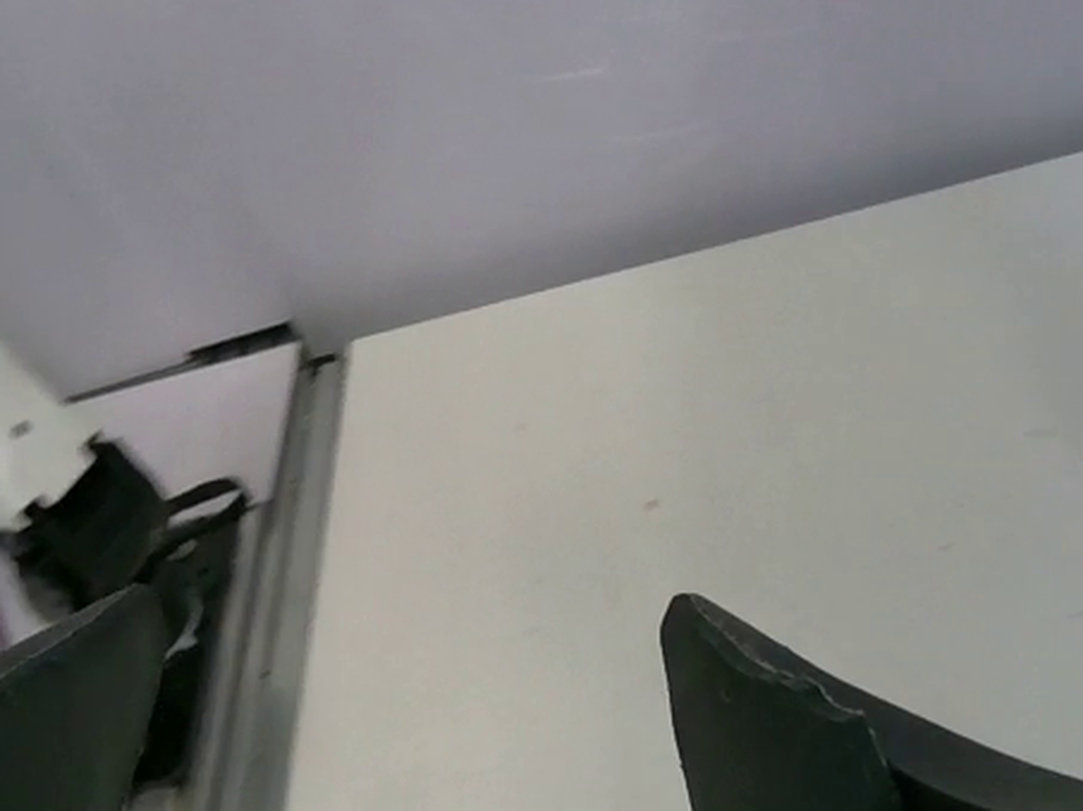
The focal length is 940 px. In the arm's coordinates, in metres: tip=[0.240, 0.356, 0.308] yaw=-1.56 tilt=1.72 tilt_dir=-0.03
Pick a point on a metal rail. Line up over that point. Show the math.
Metal rail: pixel (259, 714)
Spot straight below the gripper: below the picture
Gap right in the picture: about -0.186 m
Gap up in the picture: about 0.216 m
Picture right, in the arm's axes = (cos(yaw), sin(yaw)) = (cos(-1.56), sin(-1.56)) = (0.011, -1.000)
Picture up, in the arm's axes = (-sin(yaw), cos(yaw)) = (1.000, 0.011)
Move = gap right * picture right + gap up * picture up = -0.186 * (0.011, -1.000) + 0.216 * (1.000, 0.011) = (0.214, 0.188) m
Goal = tip + move = (0.240, 0.356) + (0.214, 0.188) = (0.454, 0.544) m
Distance to move = sqrt(0.214^2 + 0.188^2) = 0.285 m
Lined up already (within 0.02 m)? 0.285 >= 0.02, so no
